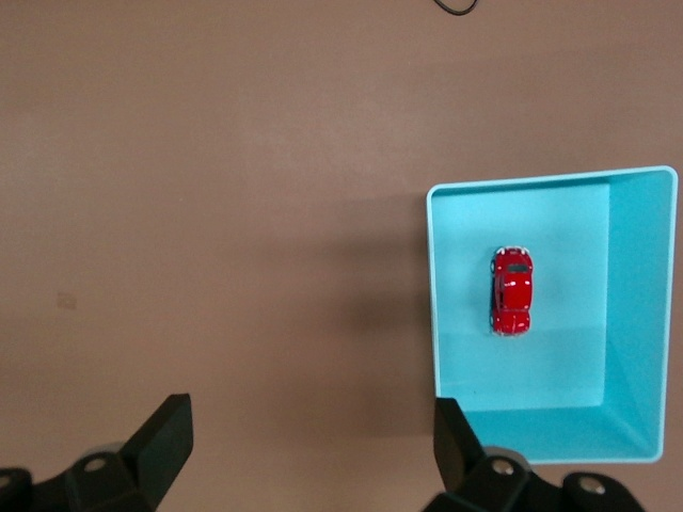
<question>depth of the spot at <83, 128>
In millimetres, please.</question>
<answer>approx. 541 mm</answer>
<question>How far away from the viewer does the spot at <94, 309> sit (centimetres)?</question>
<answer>approx. 58 cm</answer>
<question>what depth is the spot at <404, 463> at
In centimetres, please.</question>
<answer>approx. 58 cm</answer>
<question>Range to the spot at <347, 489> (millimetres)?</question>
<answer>approx. 599 mm</answer>
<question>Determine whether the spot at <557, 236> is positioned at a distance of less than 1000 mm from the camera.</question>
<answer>yes</answer>
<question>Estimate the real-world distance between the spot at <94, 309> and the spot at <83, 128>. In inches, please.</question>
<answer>approx. 10 in</answer>
